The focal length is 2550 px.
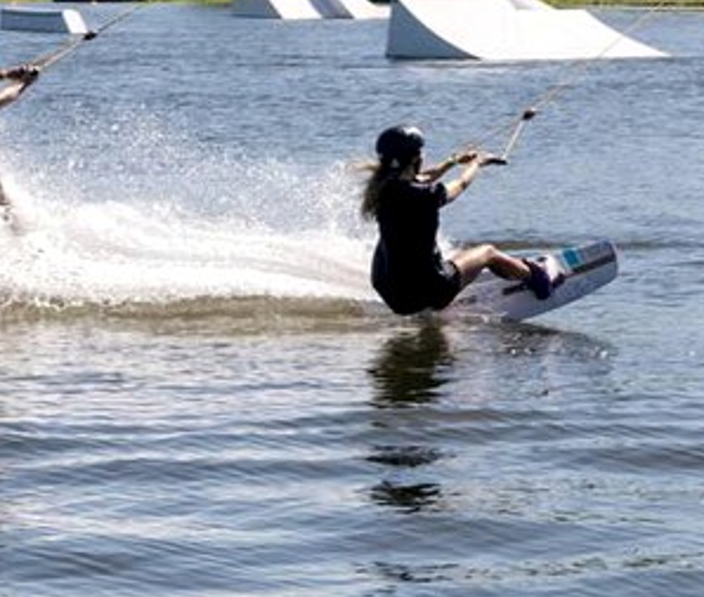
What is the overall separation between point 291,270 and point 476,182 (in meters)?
10.1

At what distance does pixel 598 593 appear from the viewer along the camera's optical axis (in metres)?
9.46

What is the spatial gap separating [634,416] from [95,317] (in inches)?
187

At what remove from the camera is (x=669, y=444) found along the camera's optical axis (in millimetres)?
12439

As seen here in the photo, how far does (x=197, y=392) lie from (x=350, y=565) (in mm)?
4148

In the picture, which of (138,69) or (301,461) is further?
(138,69)

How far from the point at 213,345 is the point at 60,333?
1118mm

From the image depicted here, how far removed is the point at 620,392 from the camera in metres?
14.1

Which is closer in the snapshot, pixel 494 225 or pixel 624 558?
pixel 624 558

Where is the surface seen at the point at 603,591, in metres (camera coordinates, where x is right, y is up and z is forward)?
(0.93, -1.08, 9.49)

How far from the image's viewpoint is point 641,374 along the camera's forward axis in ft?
48.5

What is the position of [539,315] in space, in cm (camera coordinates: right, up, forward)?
(125, -11, 1700)

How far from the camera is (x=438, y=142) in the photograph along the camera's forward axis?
35025mm

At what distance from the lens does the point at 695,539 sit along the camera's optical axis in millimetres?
10340

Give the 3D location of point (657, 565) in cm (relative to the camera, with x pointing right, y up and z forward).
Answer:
(118, -103, 989)

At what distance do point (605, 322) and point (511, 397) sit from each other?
3444 mm

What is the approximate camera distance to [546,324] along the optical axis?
55.3 ft

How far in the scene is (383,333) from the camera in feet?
52.7

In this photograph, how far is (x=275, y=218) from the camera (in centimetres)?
2282

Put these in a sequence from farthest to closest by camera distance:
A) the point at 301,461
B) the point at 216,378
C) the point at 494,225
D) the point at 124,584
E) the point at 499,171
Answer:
the point at 499,171, the point at 494,225, the point at 216,378, the point at 301,461, the point at 124,584

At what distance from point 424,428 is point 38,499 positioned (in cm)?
253

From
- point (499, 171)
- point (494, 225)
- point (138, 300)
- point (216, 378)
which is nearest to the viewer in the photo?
point (216, 378)

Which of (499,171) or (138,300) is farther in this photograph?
(499,171)
